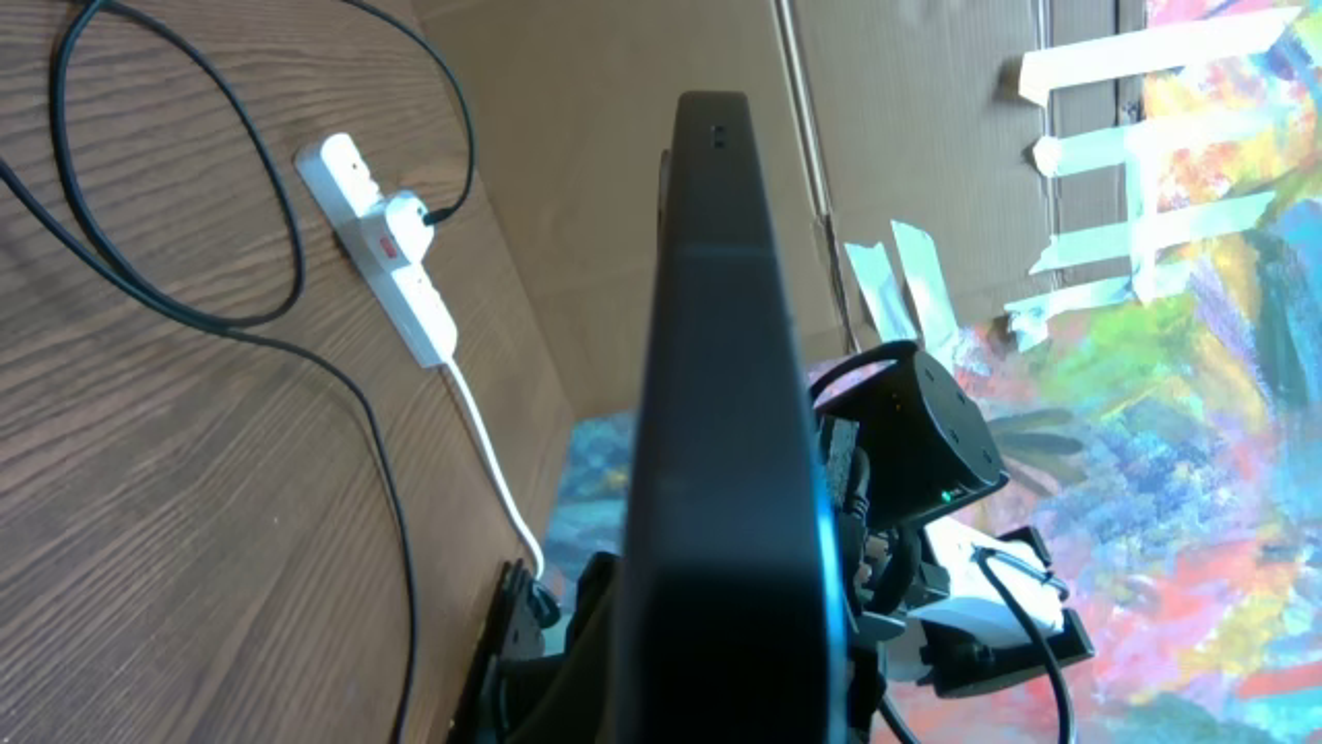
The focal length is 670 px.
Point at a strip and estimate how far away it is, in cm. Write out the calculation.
Location: (1137, 238)
Opposite edges: (1036, 263), (1262, 214)
Apparent size = sqrt((1262 - 1036)^2 + (263 - 214)^2) = 231 px
Physical size ≈ 31.5 cm
Depth = focal length * physical size / apparent size = 670 * 31.5 / 231 = 91.4 cm
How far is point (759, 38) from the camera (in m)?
0.819
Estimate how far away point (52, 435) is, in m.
0.278
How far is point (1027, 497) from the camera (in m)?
1.093
